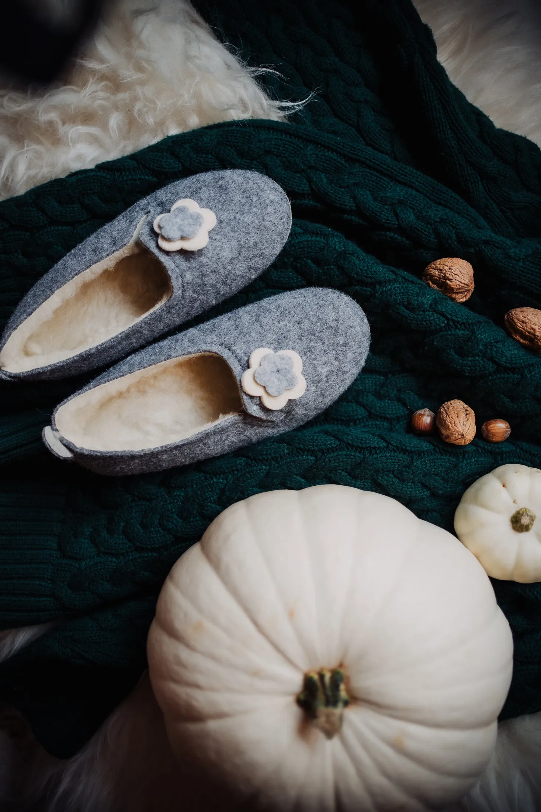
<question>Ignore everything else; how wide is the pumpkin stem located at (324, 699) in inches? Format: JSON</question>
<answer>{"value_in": 1.2}</answer>
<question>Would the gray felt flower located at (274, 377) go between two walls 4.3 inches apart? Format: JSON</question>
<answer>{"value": true}</answer>
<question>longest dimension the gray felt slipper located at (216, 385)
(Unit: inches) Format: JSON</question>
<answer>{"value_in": 10.3}</answer>
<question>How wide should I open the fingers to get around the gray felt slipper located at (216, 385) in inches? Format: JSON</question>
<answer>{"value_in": 3.8}</answer>
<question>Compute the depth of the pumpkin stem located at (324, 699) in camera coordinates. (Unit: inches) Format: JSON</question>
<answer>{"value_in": 16.2}</answer>
